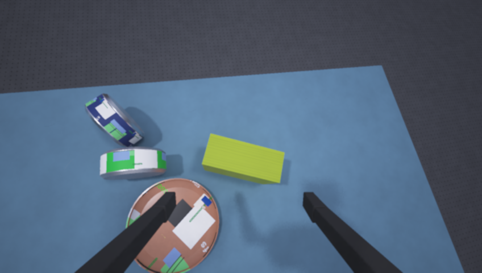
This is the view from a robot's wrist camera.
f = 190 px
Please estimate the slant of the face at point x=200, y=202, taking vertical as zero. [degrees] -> 90
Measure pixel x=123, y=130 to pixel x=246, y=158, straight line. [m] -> 0.178
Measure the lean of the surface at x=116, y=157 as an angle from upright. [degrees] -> 79
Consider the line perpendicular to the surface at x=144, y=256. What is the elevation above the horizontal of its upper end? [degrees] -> 63
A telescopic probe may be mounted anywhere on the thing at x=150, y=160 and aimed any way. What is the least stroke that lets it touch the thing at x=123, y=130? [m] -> 0.011
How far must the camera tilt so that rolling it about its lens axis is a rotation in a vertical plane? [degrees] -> 73
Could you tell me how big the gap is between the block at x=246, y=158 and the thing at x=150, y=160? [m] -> 0.056
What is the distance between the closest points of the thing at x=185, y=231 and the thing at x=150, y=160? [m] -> 0.011
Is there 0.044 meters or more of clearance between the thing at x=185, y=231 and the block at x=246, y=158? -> no
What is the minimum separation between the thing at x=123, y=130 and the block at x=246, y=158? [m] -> 0.106
